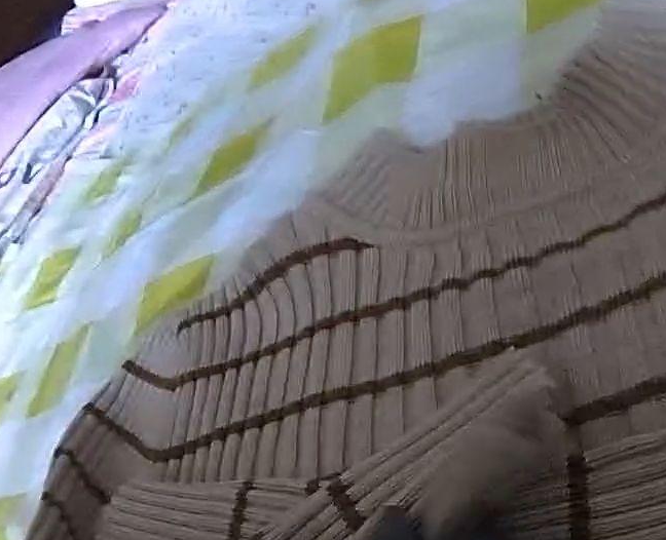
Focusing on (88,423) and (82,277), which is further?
(82,277)

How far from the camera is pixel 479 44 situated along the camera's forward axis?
1.067 feet

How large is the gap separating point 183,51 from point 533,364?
2.154ft

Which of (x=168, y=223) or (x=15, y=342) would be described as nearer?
(x=168, y=223)

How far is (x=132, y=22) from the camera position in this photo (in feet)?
3.042

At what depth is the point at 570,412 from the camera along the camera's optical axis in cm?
17.9

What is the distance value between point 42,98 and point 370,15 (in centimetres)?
57.5

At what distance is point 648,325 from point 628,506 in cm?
5.0

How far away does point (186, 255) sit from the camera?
392 mm

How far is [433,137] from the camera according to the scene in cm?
30.0

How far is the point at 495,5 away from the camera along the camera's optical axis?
341 millimetres

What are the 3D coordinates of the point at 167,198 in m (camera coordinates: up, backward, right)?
(0.046, -0.481, -0.106)

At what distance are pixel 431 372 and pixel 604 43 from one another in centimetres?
11.7

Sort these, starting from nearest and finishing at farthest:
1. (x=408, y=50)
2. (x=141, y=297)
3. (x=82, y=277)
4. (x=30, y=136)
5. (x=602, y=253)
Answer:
(x=602, y=253) < (x=408, y=50) < (x=141, y=297) < (x=82, y=277) < (x=30, y=136)

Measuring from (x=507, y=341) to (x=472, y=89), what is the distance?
0.454ft

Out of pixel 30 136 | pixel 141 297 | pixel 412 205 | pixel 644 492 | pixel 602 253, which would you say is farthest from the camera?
pixel 30 136

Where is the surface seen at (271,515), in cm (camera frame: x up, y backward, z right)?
(-7.1, -21.6, -1.9)

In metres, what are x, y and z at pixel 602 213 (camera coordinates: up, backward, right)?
(0.017, -0.209, 0.076)

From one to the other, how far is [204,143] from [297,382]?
0.290m

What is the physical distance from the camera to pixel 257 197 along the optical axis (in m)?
0.375

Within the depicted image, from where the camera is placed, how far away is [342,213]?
27.7 cm

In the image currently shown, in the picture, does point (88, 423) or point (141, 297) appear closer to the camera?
point (88, 423)

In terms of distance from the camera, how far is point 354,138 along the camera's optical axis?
34.3 centimetres
